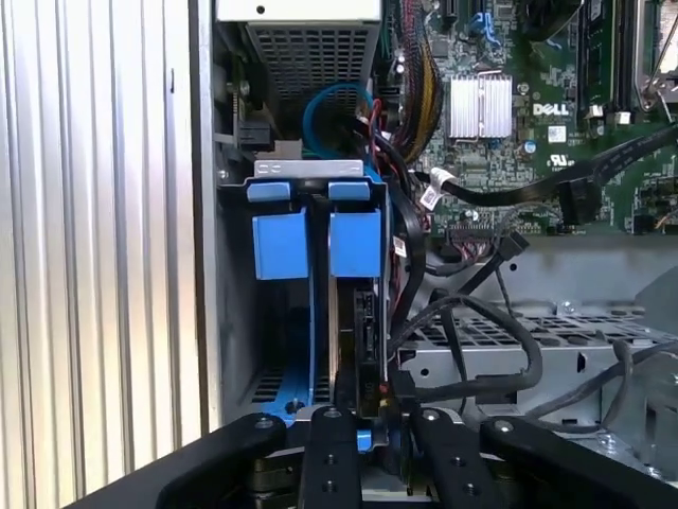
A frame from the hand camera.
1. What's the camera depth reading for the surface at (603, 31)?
I'd say 27.8 cm.
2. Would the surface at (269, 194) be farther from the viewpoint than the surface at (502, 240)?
no
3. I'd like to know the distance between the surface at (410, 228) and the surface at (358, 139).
About 6.3 cm, straight-line.
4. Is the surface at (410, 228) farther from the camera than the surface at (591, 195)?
yes
